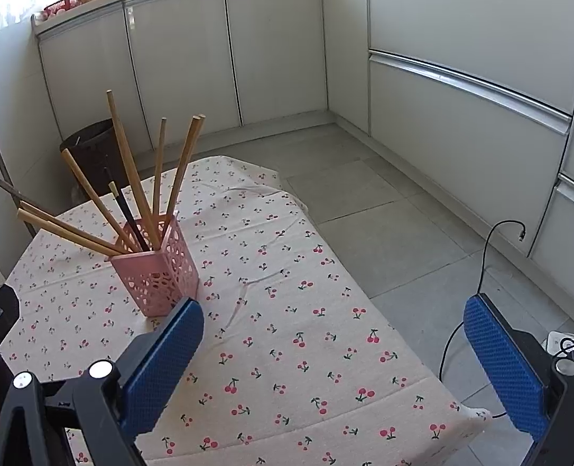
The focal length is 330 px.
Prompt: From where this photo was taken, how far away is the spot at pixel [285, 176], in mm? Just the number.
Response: 1148

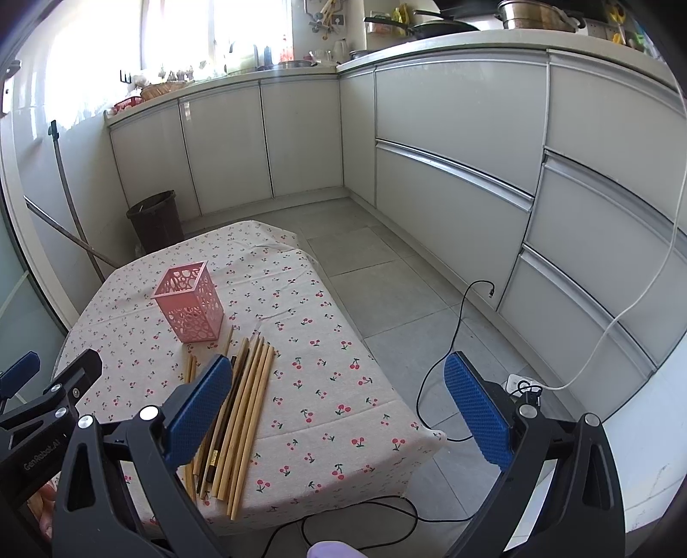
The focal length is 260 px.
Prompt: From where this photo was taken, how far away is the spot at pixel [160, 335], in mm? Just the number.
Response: 380

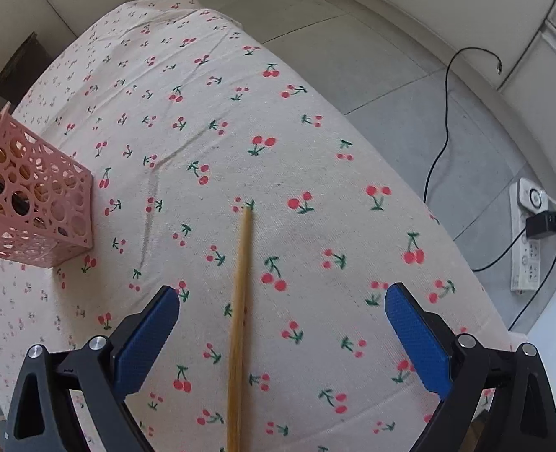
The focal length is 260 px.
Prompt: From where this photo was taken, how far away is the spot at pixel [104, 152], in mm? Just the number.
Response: 173

